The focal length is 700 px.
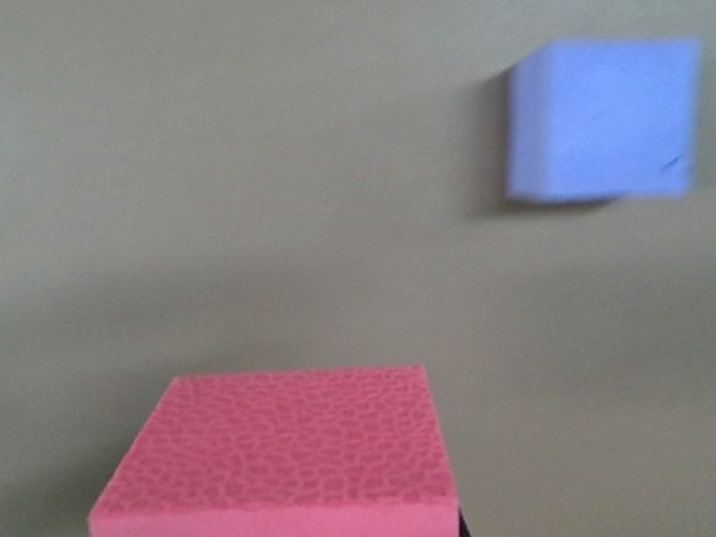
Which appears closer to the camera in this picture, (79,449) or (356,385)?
(356,385)

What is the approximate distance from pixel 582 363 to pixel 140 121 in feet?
0.822

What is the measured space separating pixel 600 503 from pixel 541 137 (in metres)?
0.202

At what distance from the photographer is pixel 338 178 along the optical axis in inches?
13.32

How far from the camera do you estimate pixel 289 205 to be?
340mm

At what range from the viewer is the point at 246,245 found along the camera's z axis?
13.51 inches

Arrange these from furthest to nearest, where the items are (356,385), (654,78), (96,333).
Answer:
(96,333), (654,78), (356,385)

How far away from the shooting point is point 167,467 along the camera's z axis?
0.120m

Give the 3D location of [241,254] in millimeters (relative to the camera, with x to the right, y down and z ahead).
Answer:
(-58, -7, 344)

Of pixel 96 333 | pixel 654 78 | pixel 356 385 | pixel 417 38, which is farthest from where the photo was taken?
pixel 96 333

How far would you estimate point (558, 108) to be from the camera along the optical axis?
27.9 centimetres

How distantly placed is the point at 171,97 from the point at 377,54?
0.101m

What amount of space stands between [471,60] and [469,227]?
0.261 ft

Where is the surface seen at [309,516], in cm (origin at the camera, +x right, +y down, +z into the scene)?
(-0.7, 3.8, 10.5)

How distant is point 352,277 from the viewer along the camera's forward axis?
0.347m

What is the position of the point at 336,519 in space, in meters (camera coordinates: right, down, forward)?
(-0.003, 0.038, 0.105)

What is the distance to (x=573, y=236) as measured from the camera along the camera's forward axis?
345mm

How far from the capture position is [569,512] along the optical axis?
14.53 inches

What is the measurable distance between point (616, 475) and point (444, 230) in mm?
159

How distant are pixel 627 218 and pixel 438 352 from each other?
114 millimetres

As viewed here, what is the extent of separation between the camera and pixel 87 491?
1.194 feet

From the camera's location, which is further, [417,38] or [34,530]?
[34,530]

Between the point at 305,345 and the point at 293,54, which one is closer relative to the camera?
the point at 293,54
